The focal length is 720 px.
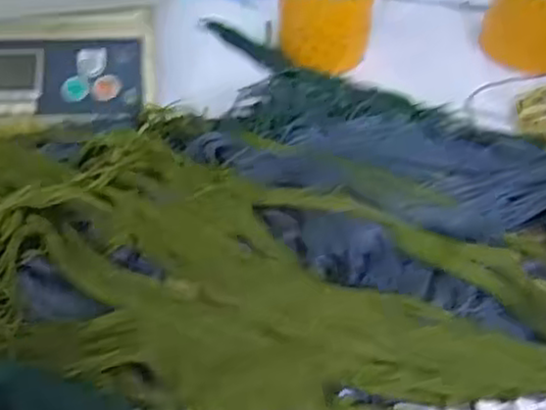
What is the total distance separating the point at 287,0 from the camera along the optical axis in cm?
62.2

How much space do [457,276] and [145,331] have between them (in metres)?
0.186

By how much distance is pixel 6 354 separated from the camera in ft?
1.289

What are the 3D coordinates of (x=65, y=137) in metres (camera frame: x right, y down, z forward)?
(-0.133, -0.043, 0.461)

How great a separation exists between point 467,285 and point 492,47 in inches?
12.47

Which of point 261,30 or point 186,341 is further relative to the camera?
point 261,30

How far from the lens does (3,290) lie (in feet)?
1.297

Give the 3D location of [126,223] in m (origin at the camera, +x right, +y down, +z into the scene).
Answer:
(-0.082, 0.010, 0.409)

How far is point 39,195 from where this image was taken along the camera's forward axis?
400 mm

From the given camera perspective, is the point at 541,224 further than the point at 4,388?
Yes

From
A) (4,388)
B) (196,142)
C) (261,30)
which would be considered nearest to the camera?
(4,388)

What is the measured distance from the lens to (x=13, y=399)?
1.277ft

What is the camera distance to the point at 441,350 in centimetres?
41.9

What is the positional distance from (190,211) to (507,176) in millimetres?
214

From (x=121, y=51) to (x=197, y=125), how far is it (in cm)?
8.9

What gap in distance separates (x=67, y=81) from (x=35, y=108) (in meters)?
0.031

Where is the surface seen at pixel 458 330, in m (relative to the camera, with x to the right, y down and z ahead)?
(0.109, 0.073, 0.424)

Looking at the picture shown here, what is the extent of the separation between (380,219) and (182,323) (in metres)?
0.135

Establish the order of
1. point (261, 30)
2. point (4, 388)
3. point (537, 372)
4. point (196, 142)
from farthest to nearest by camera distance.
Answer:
point (261, 30)
point (196, 142)
point (537, 372)
point (4, 388)

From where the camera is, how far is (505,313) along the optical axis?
17.04 inches

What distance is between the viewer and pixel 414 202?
0.460 meters

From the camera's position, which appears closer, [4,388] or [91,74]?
[4,388]

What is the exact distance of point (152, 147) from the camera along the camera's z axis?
46.4 cm
